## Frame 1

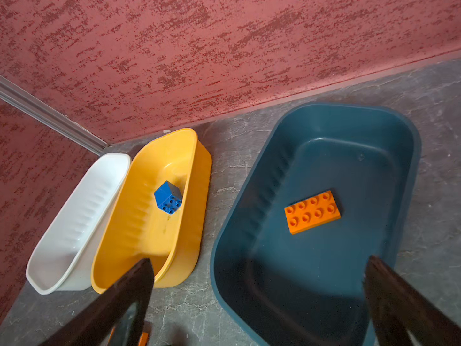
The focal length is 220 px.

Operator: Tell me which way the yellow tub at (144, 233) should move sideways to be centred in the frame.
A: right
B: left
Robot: A
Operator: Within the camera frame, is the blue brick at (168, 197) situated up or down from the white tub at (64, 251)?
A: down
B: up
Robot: B
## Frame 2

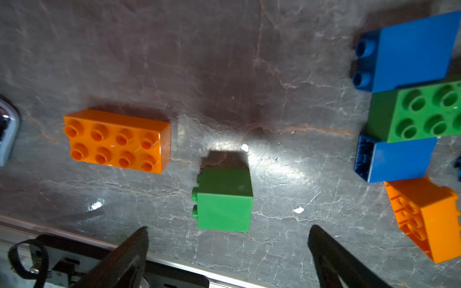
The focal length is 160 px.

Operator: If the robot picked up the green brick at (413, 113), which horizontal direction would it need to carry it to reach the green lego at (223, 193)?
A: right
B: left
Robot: B
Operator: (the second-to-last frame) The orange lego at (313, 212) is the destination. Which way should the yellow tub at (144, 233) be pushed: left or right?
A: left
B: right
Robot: B
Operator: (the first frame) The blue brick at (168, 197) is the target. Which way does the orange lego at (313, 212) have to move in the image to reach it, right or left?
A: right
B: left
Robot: B
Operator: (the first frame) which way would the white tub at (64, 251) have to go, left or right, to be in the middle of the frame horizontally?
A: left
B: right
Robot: B
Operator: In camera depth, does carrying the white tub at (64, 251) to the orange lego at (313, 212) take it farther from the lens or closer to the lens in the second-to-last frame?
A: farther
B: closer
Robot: B
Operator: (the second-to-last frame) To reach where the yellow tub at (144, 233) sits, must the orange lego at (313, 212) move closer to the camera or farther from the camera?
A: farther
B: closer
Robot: A
